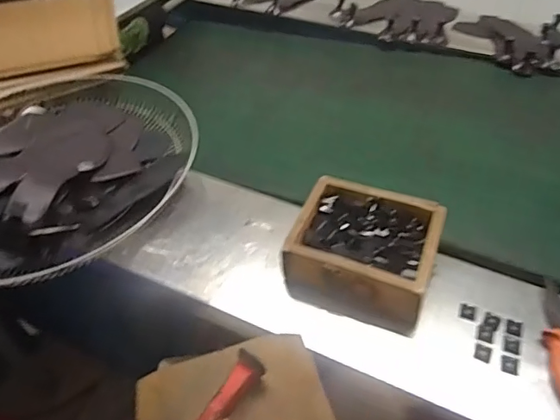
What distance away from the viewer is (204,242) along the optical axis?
2.370 feet

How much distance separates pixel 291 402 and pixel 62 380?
1028 mm

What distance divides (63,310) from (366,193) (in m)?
0.977

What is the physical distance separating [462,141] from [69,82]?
771mm

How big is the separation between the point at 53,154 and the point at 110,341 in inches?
30.78

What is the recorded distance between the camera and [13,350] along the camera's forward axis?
1.277 metres

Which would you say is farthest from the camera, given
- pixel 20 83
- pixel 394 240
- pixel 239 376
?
pixel 20 83

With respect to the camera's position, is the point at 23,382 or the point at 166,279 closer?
the point at 166,279

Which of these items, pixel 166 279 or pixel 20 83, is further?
pixel 20 83

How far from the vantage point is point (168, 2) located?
1.249 m

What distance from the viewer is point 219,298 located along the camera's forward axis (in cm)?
67.2

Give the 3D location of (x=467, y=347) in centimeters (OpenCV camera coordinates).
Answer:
(22.1, 15.7, 59.0)

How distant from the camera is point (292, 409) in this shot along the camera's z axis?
518 millimetres

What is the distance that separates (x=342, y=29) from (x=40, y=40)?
0.674m

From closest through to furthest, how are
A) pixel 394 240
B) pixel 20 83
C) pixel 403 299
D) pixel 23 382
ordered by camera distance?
pixel 403 299
pixel 394 240
pixel 20 83
pixel 23 382

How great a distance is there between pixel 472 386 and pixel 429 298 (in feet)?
0.364

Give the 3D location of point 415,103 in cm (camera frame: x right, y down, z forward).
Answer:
(30.1, -23.9, 103.1)

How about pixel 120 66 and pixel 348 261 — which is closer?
pixel 348 261

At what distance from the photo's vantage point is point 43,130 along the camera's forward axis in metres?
0.805

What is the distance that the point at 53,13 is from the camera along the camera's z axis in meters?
0.955

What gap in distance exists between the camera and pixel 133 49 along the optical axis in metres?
1.156

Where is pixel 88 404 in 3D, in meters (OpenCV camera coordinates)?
(-0.488, 0.486, 1.377)

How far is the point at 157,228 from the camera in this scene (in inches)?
29.61
